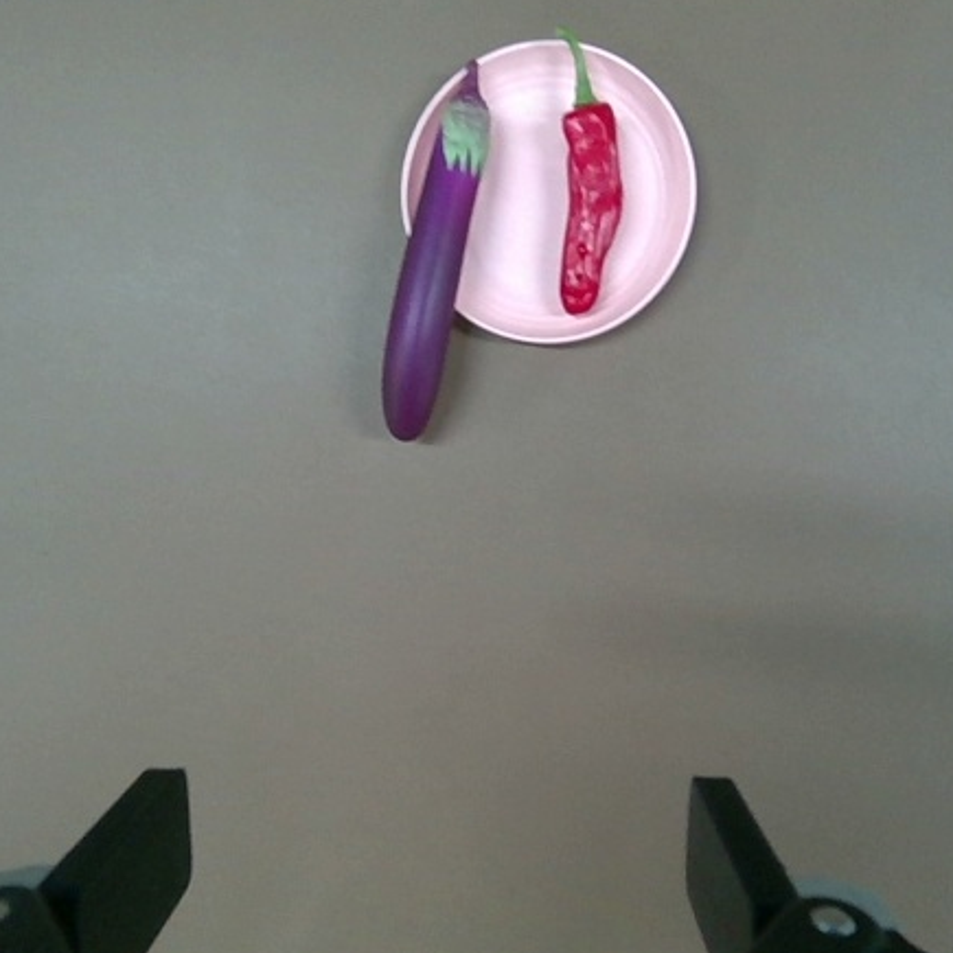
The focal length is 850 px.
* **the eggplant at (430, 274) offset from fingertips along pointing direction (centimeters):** 39.7
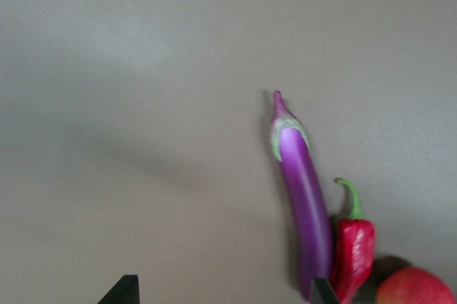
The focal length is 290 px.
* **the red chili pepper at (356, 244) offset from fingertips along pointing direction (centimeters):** 16.2
